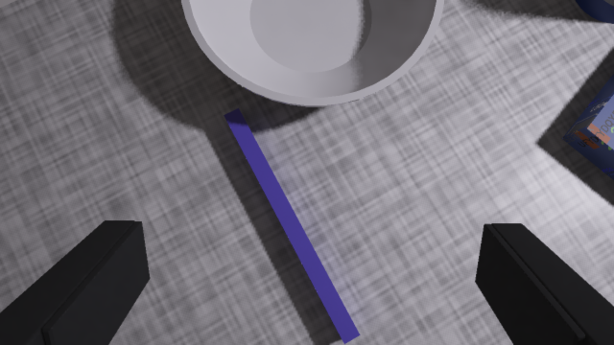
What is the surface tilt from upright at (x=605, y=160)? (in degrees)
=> 0
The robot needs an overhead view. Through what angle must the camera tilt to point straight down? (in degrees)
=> 11
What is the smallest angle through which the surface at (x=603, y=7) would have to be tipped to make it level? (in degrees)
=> 90
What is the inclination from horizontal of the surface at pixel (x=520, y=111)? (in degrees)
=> 0
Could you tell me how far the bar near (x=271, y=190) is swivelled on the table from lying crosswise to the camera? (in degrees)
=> 62
